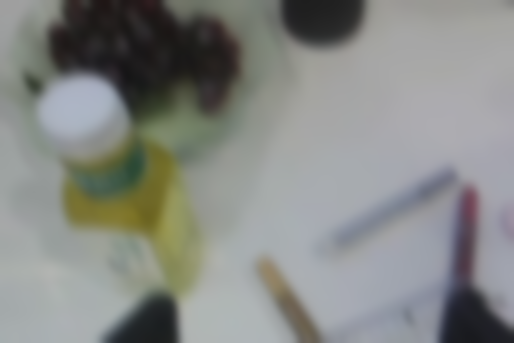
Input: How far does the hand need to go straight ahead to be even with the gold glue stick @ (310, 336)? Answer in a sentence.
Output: The approach-axis offset between the TCP and the gold glue stick @ (310, 336) is 26.0 cm.
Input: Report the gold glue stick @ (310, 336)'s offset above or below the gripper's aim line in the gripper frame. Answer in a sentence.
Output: The up/down offset of the gold glue stick @ (310, 336) from the tool axis, in the gripper's frame, is 19.0 cm down.
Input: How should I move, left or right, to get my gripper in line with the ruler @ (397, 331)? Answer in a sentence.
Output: To line up with the ruler @ (397, 331), the gripper must shift right.
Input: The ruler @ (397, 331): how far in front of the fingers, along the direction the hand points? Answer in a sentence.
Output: Looking down the gripper's axis, the fingertips are behind the ruler @ (397, 331) by 26.7 cm.
